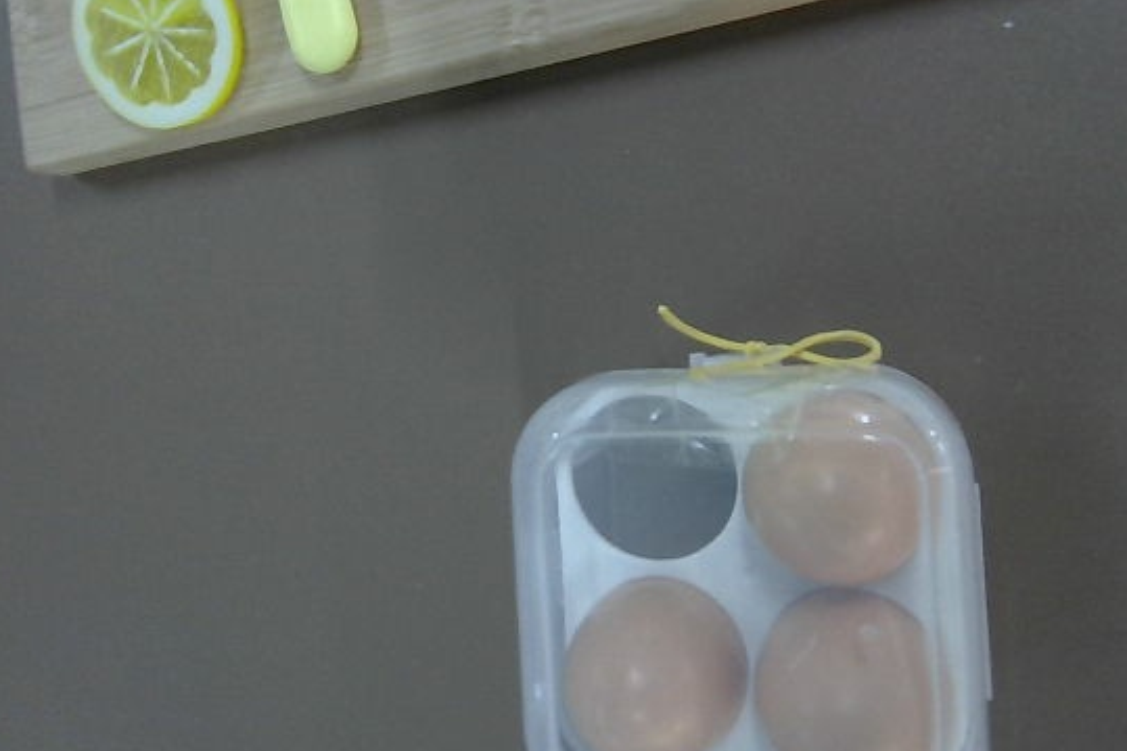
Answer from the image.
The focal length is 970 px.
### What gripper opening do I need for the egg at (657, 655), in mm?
roughly 44mm

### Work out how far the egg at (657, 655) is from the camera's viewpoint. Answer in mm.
roughly 226mm

